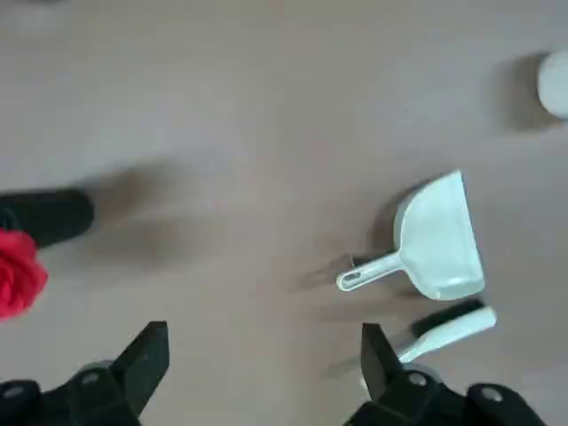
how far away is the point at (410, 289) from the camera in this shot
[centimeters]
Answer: Roughly 67.2 centimeters.
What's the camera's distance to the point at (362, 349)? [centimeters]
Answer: Close to 14.0 centimeters.
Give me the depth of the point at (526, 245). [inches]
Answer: Looks like 26.4 inches.
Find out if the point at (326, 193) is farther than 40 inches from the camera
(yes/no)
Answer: no
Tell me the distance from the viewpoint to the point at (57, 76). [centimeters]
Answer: Around 59.3 centimeters.
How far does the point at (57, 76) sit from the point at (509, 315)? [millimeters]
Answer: Approximately 961 millimeters.
